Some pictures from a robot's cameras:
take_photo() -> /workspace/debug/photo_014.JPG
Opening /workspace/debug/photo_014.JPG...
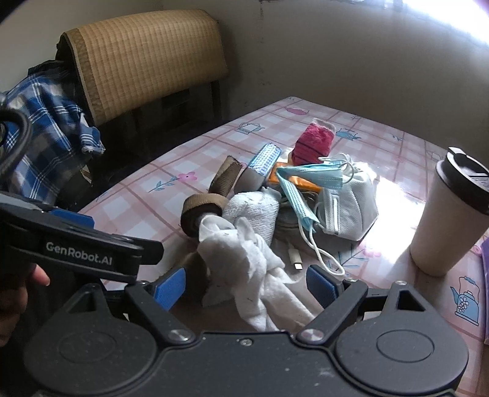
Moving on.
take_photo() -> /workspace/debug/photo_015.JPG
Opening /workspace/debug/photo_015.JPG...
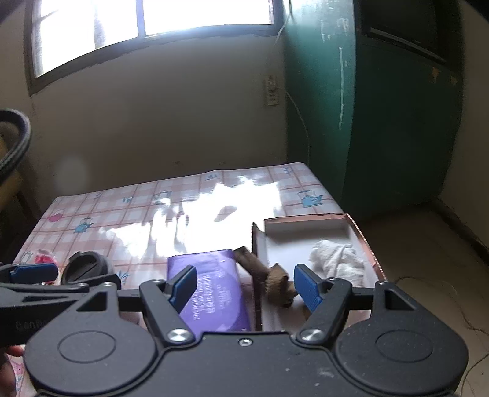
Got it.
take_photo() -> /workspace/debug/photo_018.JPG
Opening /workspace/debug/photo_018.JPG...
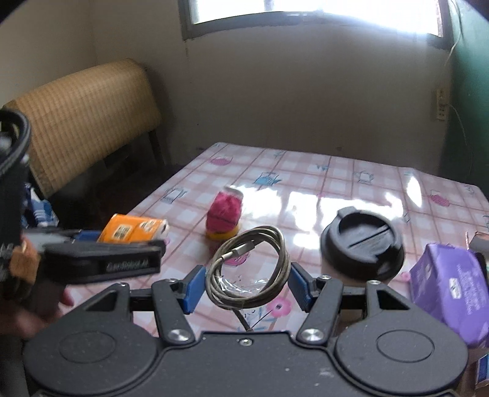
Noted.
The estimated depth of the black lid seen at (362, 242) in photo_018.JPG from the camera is 18 centimeters.
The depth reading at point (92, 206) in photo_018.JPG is 98 centimeters.
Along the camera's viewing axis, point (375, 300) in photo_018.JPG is 7 centimeters out.
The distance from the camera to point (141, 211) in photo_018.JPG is 46 centimeters.
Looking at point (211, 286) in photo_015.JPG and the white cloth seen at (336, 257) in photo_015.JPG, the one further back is the white cloth seen at (336, 257) in photo_015.JPG.
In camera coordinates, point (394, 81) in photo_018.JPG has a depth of 77 centimeters.
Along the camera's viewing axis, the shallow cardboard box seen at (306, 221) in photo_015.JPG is 42 centimeters out.
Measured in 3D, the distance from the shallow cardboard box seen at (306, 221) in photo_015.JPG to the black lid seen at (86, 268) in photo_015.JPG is 37 centimeters.
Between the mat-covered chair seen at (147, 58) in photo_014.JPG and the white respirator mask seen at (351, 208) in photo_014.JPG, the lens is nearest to the white respirator mask.
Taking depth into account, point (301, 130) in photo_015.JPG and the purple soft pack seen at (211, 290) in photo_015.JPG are 96 centimeters apart.
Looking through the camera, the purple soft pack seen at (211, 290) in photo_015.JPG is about 26 centimeters away.
